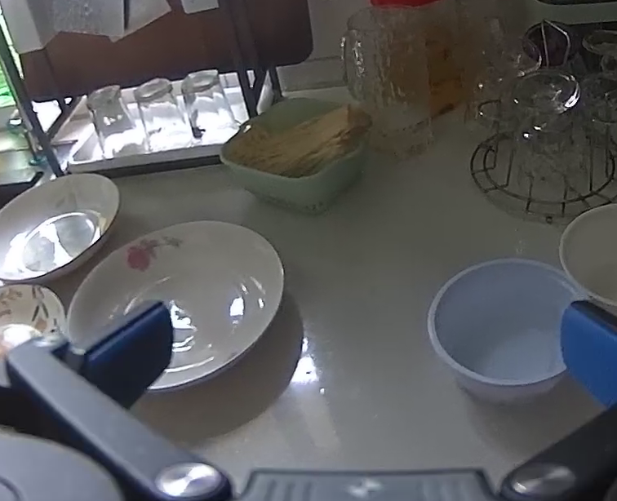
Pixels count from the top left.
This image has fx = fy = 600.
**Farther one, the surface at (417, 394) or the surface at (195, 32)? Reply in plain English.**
The surface at (195, 32) is further.

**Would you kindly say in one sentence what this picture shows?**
It shows a gripper's view of a light countertop set with bowls, dishes and glassware.

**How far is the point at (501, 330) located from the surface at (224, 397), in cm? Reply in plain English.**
22.5cm

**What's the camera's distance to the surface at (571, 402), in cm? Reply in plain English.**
Approximately 39.5cm.

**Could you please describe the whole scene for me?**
A gripper with blue-tipped fingers is held over a pale, shiny countertop with several bowls and dishes on it. Behind them are upturned glasses, a pale green container with something tan in it, and a clear textured jug. More glassware sits on a round wire rack at the right.

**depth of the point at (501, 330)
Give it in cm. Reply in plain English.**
45.8cm, roughly.

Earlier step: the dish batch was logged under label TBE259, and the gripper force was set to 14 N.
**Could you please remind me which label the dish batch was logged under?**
Label TBE259.

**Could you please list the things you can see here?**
Bowls, dishes, drinking glasses, a clear jug, a pale green container, a wire rack and a gripper's blue-tipped fingers.

